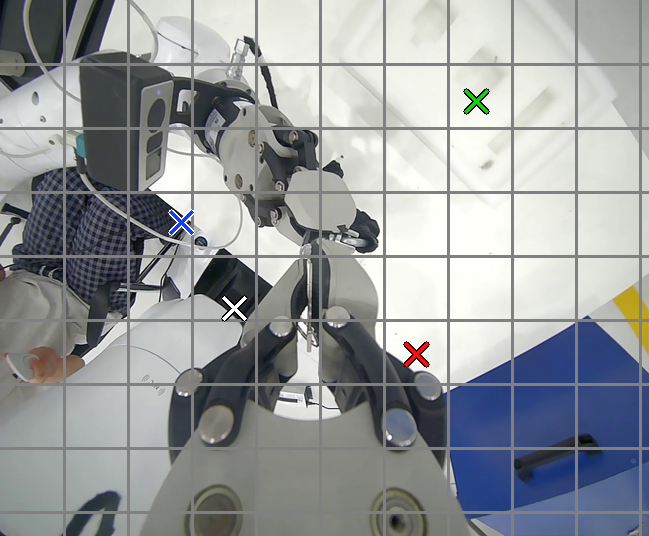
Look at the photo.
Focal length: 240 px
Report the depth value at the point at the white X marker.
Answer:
969 millimeters
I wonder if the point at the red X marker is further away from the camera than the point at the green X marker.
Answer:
yep
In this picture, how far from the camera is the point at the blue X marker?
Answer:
975 millimeters
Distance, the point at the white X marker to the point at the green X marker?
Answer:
951 millimeters
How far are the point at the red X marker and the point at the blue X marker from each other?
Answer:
958 millimeters
